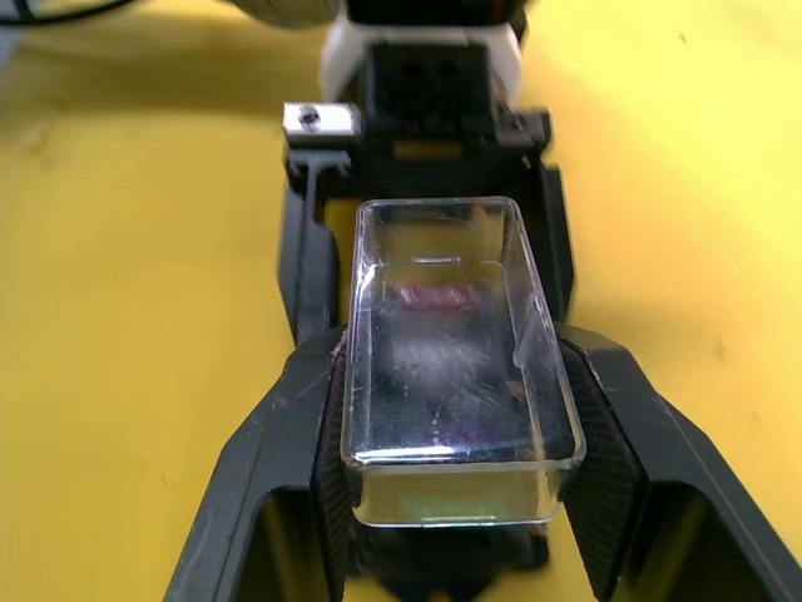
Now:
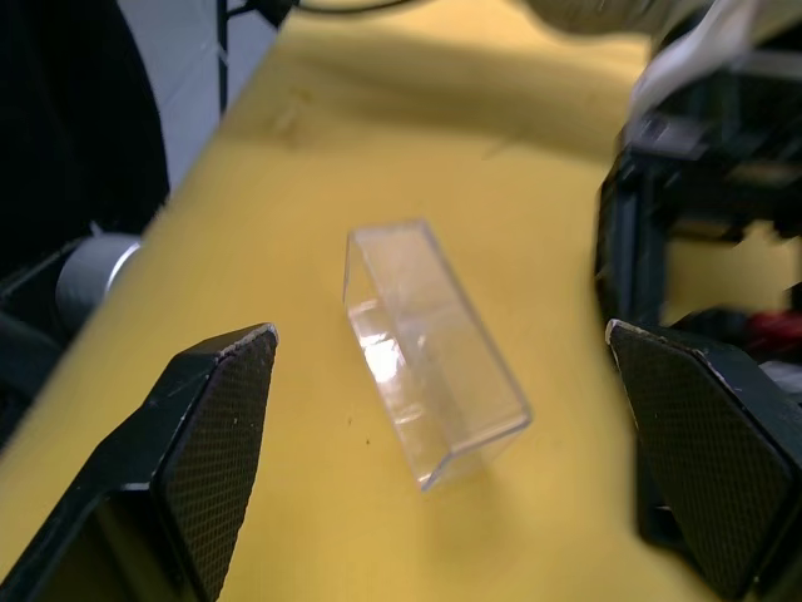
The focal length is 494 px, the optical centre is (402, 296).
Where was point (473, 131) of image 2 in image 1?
[255, 108]
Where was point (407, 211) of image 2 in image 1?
[185, 211]
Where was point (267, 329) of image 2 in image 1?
on the gripper
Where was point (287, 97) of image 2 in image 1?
[35, 107]
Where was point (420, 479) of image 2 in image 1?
hidden
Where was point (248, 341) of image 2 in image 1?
on the gripper
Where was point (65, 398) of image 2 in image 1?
out of view
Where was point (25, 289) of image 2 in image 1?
out of view
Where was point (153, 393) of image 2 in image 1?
on the gripper
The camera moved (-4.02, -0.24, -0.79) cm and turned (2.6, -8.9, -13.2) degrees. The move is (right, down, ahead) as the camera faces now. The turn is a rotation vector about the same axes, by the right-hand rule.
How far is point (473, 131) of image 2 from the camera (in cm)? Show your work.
In image 1: (255, 108)
Lens distortion: small
Corrected for the turn = (255, 108) rotated by (-2.6, 8.9, 13.2) degrees = (378, 119)
Parallax in x = 378 - 473 = -95 px
Pixels from centre = 378 - 402 = -24 px
Depth = (focal length * move right - pixels from centre * move ahead) / parallax = (494 * (-4.02) - (-24) * (-0.79)) / (-95) = (-1985.88 - 18.96) / (-95) = -2004.84 / (-95) = 21.1 cm
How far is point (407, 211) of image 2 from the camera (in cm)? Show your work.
In image 1: (185, 211)
Lens distortion: small
Corrected for the turn = (185, 211) rotated by (-2.6, 8.9, 13.2) degrees = (293, 201)
Parallax in x = 293 - 407 = -114 px
Pixels from centre = 293 - 402 = -109 px
Depth = (focal length * move right - pixels from centre * move ahead) / parallax = (494 * (-4.02) - (-109) * (-0.79)) / (-114) = (-1985.88 - 86.11) / (-114) = -2071.99 / (-114) = 18.2 cm
